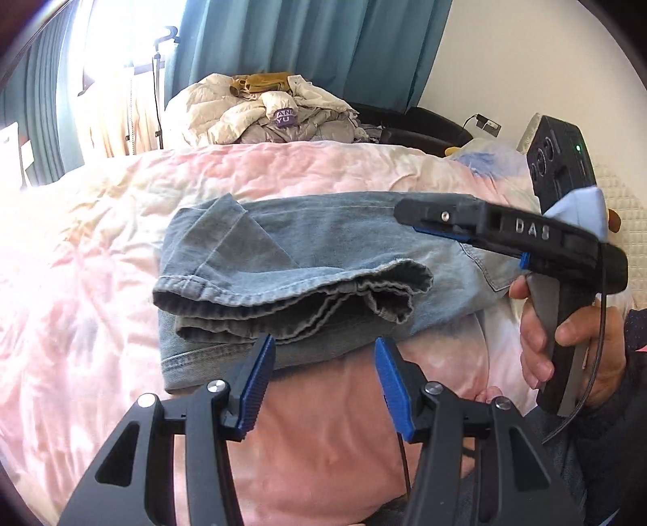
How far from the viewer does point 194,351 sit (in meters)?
0.17

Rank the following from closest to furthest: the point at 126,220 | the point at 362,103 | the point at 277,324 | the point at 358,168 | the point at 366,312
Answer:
the point at 277,324 → the point at 366,312 → the point at 126,220 → the point at 358,168 → the point at 362,103

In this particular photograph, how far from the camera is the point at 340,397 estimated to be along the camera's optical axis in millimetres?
211

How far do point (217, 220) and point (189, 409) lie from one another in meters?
0.22

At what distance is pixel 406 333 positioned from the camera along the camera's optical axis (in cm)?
25.2

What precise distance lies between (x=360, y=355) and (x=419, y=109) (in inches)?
74.26

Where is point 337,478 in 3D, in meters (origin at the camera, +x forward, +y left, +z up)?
(0.160, -0.013, -0.172)

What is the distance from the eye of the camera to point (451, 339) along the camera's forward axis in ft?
0.89

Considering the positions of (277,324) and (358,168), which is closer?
(277,324)

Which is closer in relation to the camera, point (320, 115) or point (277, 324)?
point (277, 324)

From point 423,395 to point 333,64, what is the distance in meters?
1.66

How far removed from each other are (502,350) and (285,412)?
0.970ft

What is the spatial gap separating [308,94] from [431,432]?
3.907 feet

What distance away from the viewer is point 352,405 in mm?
207

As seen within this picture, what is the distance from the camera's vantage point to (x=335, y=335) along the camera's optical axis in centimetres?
21.3

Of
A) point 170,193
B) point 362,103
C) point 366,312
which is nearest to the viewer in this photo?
point 366,312

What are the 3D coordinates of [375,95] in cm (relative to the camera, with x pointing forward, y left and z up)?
(135.4, -36.1, 124.6)

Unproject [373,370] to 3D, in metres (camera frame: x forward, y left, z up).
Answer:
(0.234, -0.051, -0.094)

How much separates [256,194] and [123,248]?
0.23 m

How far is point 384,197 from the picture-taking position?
0.40 metres

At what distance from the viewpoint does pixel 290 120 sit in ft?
2.80

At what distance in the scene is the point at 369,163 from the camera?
543mm

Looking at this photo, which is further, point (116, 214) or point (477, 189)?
point (477, 189)
